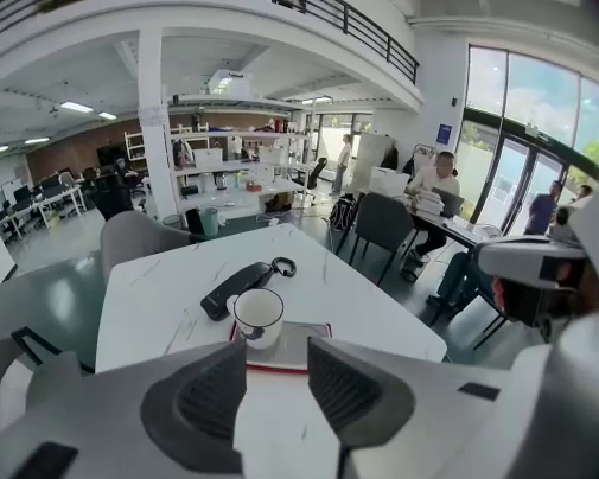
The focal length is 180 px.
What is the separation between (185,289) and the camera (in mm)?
390

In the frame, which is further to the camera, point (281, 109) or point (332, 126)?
point (332, 126)

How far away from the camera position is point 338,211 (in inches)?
96.62

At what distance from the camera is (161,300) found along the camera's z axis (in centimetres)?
34.6

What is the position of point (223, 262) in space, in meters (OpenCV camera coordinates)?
(-0.229, 0.069, 0.505)

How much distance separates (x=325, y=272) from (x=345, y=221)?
6.675 ft

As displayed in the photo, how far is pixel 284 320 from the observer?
36.7 centimetres

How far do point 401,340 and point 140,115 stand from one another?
2.425 metres

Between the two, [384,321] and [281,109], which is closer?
[384,321]

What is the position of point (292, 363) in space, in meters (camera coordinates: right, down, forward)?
(-0.007, 0.213, 0.268)

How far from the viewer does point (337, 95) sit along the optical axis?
4079mm

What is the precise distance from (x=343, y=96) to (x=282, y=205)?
3823 mm

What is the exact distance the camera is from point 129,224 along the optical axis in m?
0.625

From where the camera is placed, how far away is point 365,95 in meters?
3.785

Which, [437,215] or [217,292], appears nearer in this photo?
[217,292]

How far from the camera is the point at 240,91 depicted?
173.0 centimetres

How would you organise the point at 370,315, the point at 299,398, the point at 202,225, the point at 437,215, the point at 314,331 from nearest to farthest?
the point at 299,398 < the point at 314,331 < the point at 370,315 < the point at 437,215 < the point at 202,225

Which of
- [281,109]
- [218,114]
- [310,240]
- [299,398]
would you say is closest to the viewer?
[299,398]

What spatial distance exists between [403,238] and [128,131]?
24.524ft

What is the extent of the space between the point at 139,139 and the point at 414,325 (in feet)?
24.650

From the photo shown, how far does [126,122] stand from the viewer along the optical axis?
3.539 metres

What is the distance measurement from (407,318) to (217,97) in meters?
2.450

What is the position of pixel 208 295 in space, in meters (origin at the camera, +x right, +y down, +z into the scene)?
(-0.187, 0.117, 0.327)
